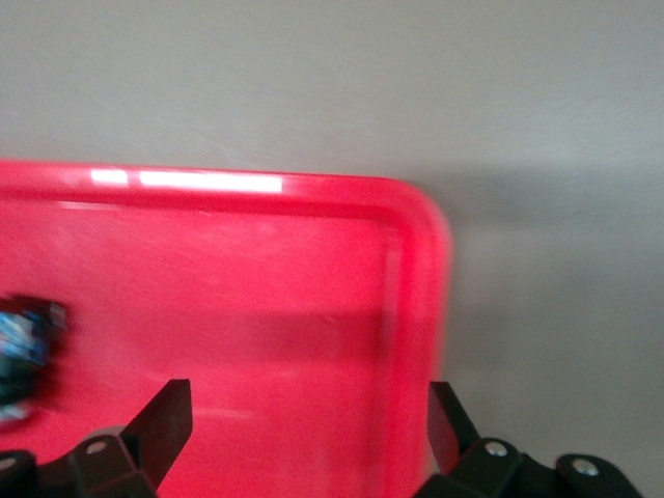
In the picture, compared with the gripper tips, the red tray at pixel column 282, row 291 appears higher.
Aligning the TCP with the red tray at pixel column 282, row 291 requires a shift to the left.
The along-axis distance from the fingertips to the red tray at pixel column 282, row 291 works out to 80 millimetres.
